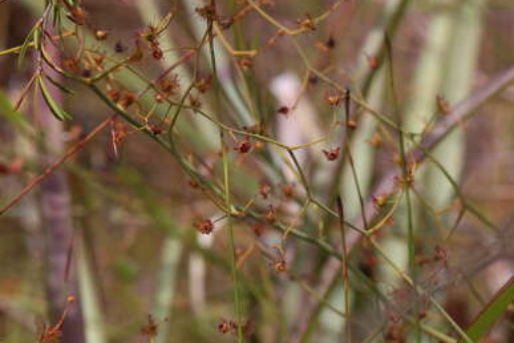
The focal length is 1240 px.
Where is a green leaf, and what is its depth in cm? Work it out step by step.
Position in the image: (52, 101)
Edges: (37, 77), (64, 120)
Span in the image = sqrt((64 - 37)^2 + (120 - 77)^2) = 51 px
Actual span: about 1.2 cm
Depth = focal length * actual span / span in the image = 1240 * 1.2 / 51 = 29.2 cm
